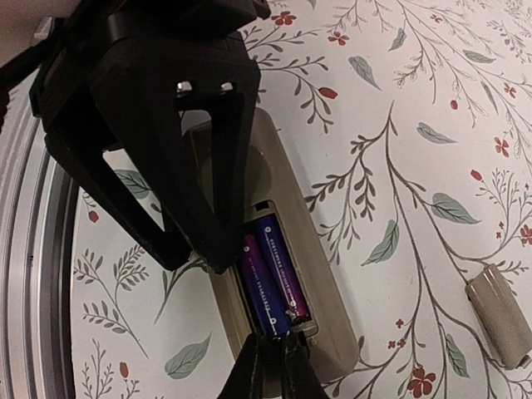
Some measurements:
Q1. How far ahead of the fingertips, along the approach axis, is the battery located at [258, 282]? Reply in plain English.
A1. Looks like 1.8cm.

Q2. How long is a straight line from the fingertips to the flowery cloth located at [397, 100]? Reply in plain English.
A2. 14.8cm in a straight line.

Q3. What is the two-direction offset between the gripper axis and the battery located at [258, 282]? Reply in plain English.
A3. Just 0.5cm to the left and 1.4cm up.

